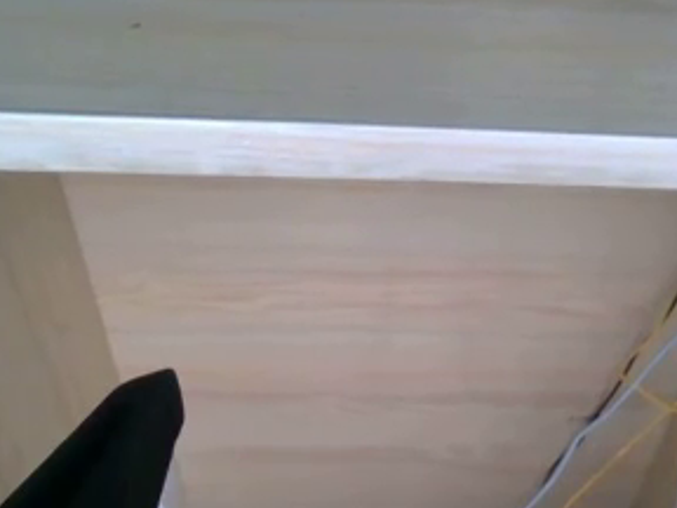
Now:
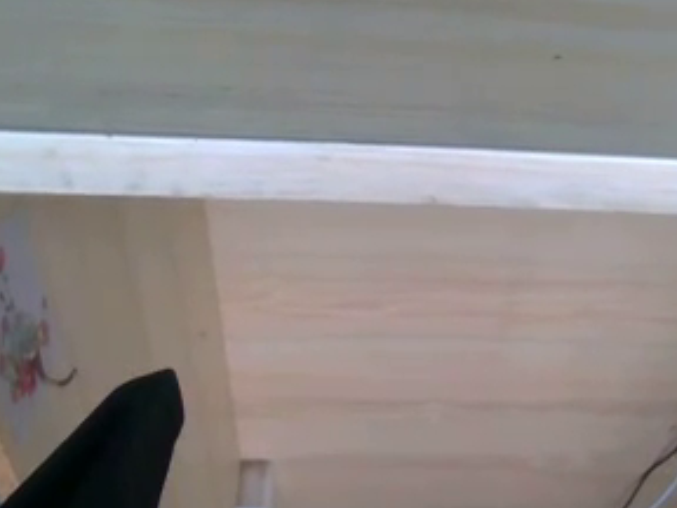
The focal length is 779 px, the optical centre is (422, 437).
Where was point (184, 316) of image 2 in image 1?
[26, 305]
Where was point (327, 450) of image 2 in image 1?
[226, 442]
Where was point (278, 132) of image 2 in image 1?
out of view
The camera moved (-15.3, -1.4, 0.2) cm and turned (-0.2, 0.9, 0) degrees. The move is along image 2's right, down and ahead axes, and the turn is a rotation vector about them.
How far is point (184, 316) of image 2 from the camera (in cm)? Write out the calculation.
In image 1: (26, 305)
Lens distortion: small
With the camera's turn undone = (26, 305) rotated by (0.2, -0.9, 0) degrees = (10, 301)
Disparity in x = 10 - 184 = -174 px
Pixels from centre = 10 - 422 = -412 px
Depth = (focal length · move right - pixels from centre · move ahead) / disparity = (779 · (-15.3) - (-412) · 0.2) / (-174) = (-11918.7 - (-82.4)) / (-174) = -11836.3 / (-174) = 68.0 cm
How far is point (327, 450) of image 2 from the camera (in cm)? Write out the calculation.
In image 1: (226, 442)
Lens distortion: small
With the camera's turn undone = (226, 442) rotated by (0.2, -0.9, 0) degrees = (213, 439)
Disparity in x = 213 - 327 = -114 px
Pixels from centre = 213 - 422 = -209 px
Depth = (focal length · move right - pixels from centre · move ahead) / disparity = (779 · (-15.3) - (-209) · 0.2) / (-114) = (-11918.7 - (-41.8)) / (-114) = -11876.9 / (-114) = 104.2 cm
